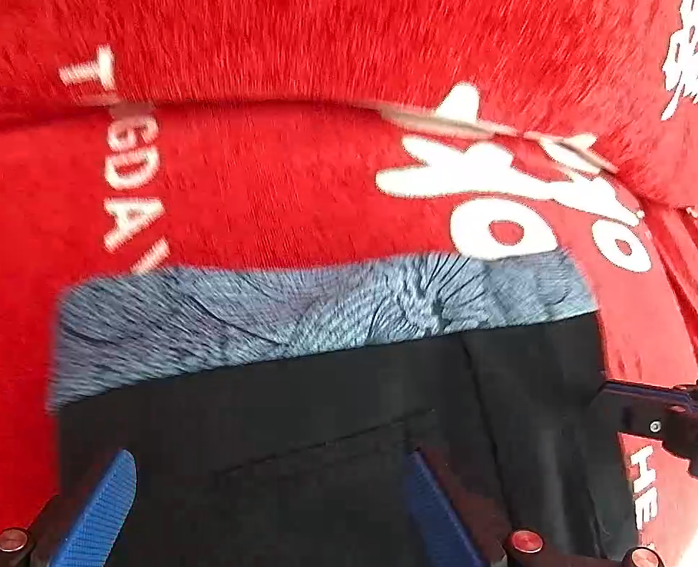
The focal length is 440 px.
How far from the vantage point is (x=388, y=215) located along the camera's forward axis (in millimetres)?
295

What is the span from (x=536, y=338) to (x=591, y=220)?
0.948 feet

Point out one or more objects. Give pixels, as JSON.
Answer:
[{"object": "blue-grey patterned waistband", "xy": [308, 303]}]

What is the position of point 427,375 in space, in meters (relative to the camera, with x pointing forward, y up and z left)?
(0.190, -0.039, -0.035)

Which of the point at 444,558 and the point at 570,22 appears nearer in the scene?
the point at 444,558

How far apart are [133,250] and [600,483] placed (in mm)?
284

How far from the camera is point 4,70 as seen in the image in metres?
0.174

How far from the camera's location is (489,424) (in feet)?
0.619

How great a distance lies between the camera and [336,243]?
0.880 ft

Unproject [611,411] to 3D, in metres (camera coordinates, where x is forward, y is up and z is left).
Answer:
(0.200, -0.062, -0.145)

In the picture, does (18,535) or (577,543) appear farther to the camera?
(577,543)

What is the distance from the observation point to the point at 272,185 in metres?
0.268

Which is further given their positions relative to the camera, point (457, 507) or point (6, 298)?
point (6, 298)

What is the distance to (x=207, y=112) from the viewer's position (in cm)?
27.2

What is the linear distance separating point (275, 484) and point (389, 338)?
78 mm

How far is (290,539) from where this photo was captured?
0.459ft

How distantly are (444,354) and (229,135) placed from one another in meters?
0.191

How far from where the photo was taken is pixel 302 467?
15.7cm
